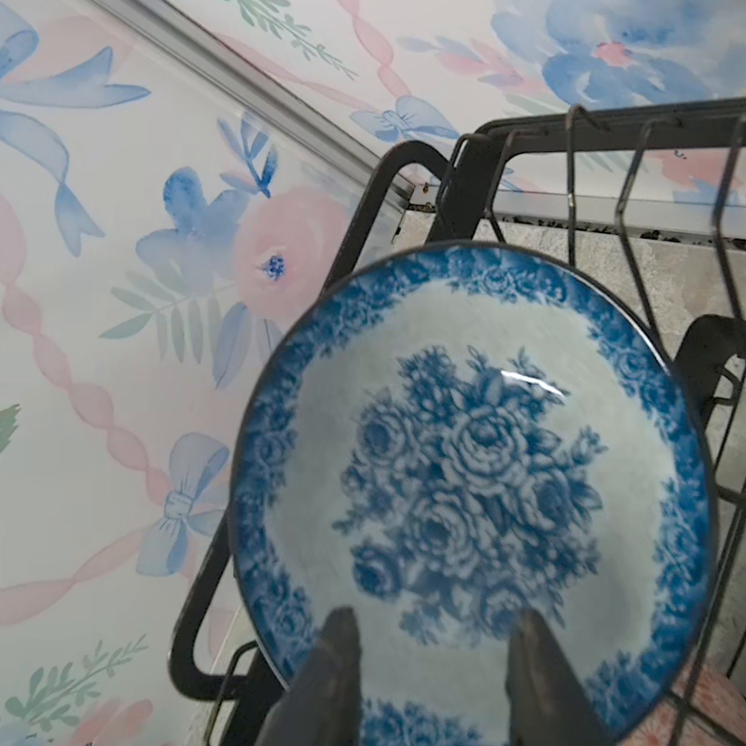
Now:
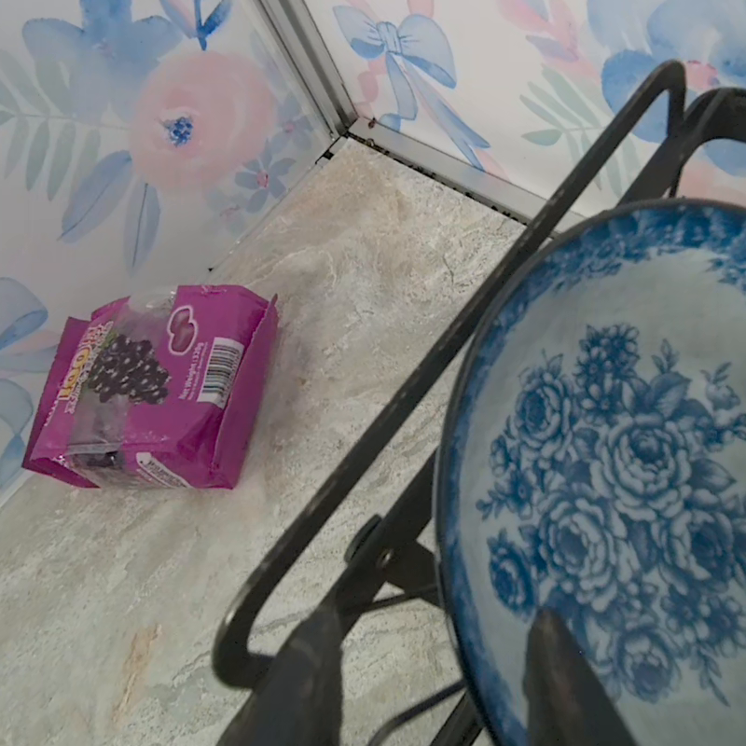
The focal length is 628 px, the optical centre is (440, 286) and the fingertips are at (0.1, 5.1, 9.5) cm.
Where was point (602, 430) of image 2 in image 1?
[445, 432]
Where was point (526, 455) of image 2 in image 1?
[380, 473]
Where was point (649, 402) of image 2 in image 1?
[477, 397]
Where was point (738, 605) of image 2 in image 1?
[577, 542]
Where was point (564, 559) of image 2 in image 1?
[430, 544]
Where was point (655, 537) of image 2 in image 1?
[506, 505]
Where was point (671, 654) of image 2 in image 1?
[525, 596]
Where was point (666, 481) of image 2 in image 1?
[508, 457]
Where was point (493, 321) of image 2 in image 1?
[257, 402]
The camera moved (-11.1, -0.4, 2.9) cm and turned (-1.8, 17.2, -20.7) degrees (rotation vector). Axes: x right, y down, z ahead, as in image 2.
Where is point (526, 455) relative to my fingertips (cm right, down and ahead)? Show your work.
Same point in image 1: (380, 473)
Lens distortion: small
With the camera's turn undone = (380, 473) rotated by (1.8, -17.2, 20.7) degrees = (117, 397)
Disparity in x = 117 − 526 = -409 px
Pixels from centre = 117 − 440 = -323 px
Depth = (focal length × move right − pixels from centre × move ahead) ÷ disparity = (628 × (-11.1) − (-323) × 2.9) ÷ (-409) = (-6970.8 − (-936.7)) ÷ (-409) = -6034.1 ÷ (-409) = 14.8 cm
Right of the camera ≈ 2.0 cm
Down from the camera ≈ 3.7 cm
From the fingertips = (right, down, depth) − fingertips = (2.0, 3.7, 14.8) − (0.1, 5.1, 9.5) = (1.9, -1.4, 5.3) cm
Between the fingers? no
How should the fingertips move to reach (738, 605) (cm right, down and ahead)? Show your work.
Same point in image 1: (577, 542)
Lens distortion: small
With the camera's turn undone = (577, 542) rotated by (1.8, -17.2, 20.7) degrees = (295, 518)
Disparity in x = 295 − 738 = -443 px
Pixels from centre = 295 − 440 = -145 px
Depth = (focal length × move right − pixels from centre × move ahead) ÷ disparity = (628 × (-11.1) − (-145) × 2.9) ÷ (-443) = (-6970.8 − (-420.5)) ÷ (-443) = -6550.3 ÷ (-443) = 14.8 cm
Right of the camera ≈ 7.1 cm
Down from the camera ≈ 7.0 cm
From the fingertips = (right, down, depth) − fingertips = (7.1, 7.0, 14.8) − (0.1, 5.1, 9.5) = (7.0, 1.9, 5.3) cm
Between the fingers? no
